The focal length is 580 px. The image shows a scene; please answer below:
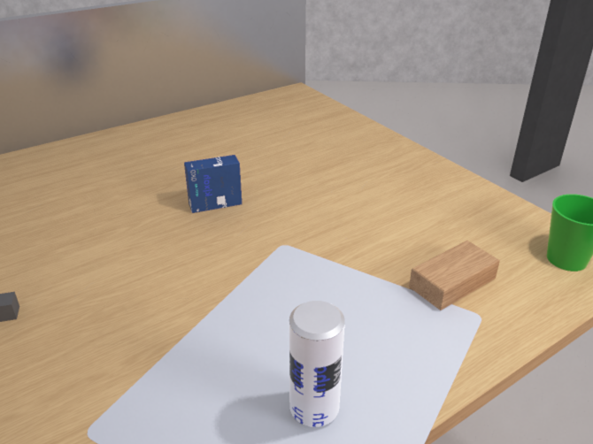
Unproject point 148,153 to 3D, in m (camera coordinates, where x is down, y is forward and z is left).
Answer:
(-0.131, 1.114, 0.283)

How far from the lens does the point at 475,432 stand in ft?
5.511

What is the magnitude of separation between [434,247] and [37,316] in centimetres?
55.4

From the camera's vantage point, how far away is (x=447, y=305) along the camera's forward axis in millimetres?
753

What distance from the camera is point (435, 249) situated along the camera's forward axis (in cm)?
86.0

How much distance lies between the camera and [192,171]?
89.9cm

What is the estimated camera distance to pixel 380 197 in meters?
0.983

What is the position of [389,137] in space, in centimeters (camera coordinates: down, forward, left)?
(-17.3, 117.7, -19.1)

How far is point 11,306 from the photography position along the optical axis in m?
0.727

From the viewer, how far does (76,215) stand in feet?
3.070

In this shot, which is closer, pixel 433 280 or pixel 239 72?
pixel 433 280

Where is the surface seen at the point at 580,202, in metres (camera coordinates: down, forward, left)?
(-0.029, 0.825, -0.410)

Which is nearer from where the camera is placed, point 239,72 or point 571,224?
point 571,224

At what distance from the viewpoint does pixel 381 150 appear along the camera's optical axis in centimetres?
112.8

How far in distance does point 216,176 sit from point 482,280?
1.416 ft

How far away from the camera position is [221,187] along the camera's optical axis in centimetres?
93.3

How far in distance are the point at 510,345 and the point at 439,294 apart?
10.3 centimetres

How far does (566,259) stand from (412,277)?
229 millimetres

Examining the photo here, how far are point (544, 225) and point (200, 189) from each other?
0.552 m

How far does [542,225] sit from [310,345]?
547 mm
